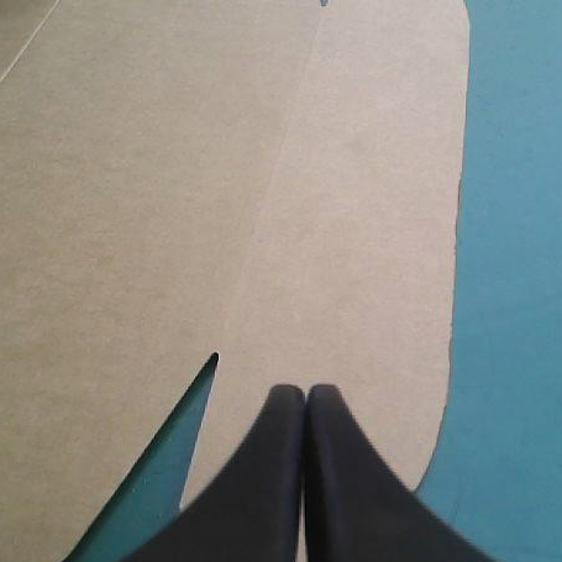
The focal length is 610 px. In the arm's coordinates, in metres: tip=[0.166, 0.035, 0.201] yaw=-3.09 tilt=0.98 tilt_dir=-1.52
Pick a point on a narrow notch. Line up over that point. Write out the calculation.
Narrow notch: pixel (194, 402)
Where the gripper would land: (297, 553)
Gap right in the image ≈ -0.042 m
Gap up in the image ≈ 0.055 m
Image right, in the arm's axes = (cos(yaw), sin(yaw)) = (cos(-3.09), sin(-3.09)) = (-0.999, -0.052)
Image up, in the arm's axes = (-sin(yaw), cos(yaw)) = (0.052, -0.999)
Move = gap right × image right + gap up × image up = -0.042 × (-0.999, -0.052) + 0.055 × (0.052, -0.999) = (0.045, -0.053) m
New position = tip + move = (0.166, 0.035) + (0.045, -0.053) = (0.211, -0.018) m
Distance to move = √(0.045² + (-0.053)²) = 0.070 m
Already lined up (within 0.02 m)? 0.070 ≥ 0.02, so no
